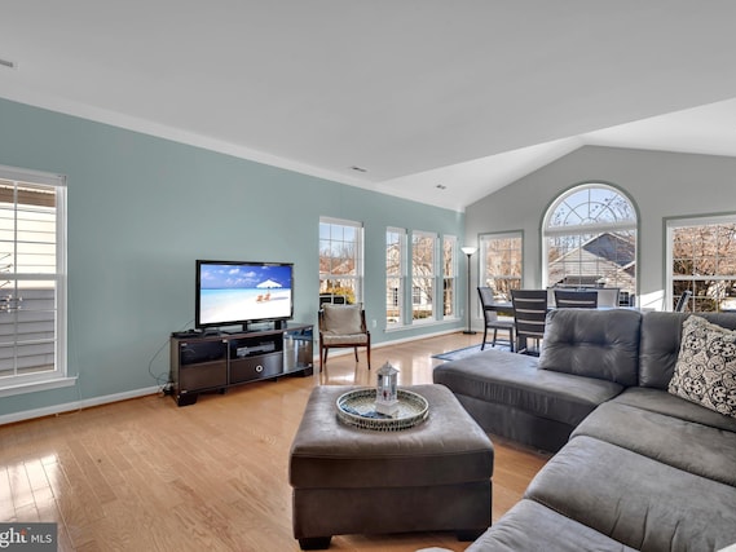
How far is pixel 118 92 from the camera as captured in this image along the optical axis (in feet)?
9.79

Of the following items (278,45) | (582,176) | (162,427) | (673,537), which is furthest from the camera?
(582,176)

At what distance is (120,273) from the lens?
346 cm

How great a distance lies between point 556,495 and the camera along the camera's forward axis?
3.98 feet

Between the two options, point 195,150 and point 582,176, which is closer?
point 195,150

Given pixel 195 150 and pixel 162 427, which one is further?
pixel 195 150

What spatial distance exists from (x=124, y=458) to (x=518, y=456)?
2.51 m

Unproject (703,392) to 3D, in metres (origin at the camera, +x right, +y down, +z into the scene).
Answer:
(1.77, 0.61, 1.89)

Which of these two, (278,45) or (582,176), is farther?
(582,176)

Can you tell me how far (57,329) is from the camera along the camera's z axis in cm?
319

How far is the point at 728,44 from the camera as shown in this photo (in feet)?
6.95

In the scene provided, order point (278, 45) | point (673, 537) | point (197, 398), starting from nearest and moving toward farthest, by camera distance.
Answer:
1. point (673, 537)
2. point (278, 45)
3. point (197, 398)

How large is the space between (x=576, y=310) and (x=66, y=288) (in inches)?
162

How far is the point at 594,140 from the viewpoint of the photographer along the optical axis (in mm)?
5679

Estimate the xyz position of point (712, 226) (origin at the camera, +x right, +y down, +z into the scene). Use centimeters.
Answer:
(482, -69, 502)

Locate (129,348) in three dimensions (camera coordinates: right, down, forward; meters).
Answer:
(-2.19, 0.67, 3.53)

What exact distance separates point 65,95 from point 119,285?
1.59m

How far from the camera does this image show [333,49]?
232 centimetres

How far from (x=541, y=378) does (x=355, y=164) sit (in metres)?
3.36

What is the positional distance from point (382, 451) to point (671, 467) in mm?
1112

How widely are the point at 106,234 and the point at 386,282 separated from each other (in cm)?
375

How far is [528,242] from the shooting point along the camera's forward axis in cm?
673

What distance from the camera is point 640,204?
553 centimetres
